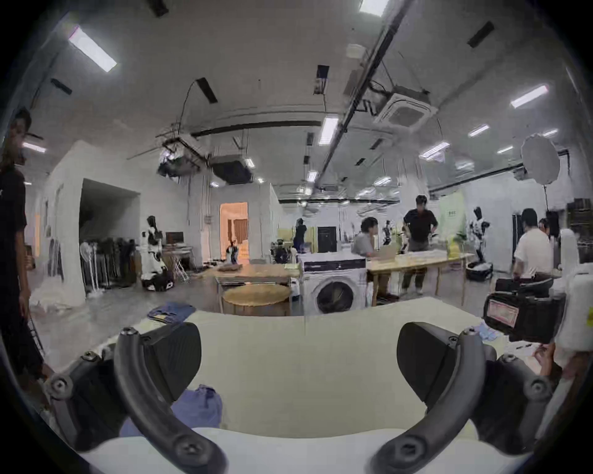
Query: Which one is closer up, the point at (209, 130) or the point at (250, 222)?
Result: the point at (209, 130)
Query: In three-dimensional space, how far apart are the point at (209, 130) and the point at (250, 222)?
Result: approx. 11.6 ft
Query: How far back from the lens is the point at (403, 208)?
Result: approx. 19.5 ft
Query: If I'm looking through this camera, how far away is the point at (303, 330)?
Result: approx. 2.8 ft
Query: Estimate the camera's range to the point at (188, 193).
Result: approx. 17.6 ft
